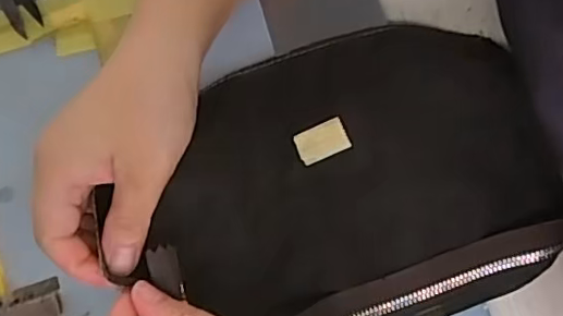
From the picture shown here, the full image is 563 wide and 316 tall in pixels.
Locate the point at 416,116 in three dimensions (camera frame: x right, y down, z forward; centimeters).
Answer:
(7.6, -2.4, 34.2)

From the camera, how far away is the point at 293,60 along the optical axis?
34.3 cm

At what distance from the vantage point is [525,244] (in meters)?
0.323

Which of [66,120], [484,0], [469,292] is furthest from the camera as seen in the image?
[484,0]

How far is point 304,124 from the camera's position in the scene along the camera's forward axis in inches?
13.34

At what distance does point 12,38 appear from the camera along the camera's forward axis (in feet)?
1.168

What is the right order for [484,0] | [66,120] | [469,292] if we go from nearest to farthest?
[66,120] → [469,292] → [484,0]

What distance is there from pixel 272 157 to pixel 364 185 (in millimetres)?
53

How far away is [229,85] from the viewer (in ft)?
1.113

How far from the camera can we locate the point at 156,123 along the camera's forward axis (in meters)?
0.278

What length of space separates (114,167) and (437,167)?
0.174 m

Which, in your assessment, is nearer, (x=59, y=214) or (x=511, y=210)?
(x=59, y=214)

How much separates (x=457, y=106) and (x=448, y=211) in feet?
0.196

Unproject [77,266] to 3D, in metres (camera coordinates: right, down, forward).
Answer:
(-0.095, 0.050, 0.285)

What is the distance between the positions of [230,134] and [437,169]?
0.117m

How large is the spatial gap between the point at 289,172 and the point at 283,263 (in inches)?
1.93

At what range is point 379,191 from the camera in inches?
13.28

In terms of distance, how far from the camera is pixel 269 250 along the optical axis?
0.326m

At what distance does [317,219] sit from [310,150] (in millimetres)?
38

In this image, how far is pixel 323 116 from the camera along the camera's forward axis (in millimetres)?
339

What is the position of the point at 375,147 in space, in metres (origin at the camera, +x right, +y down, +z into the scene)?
(0.052, -0.006, 0.340)

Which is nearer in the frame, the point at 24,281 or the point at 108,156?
the point at 108,156

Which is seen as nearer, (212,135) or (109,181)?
(109,181)
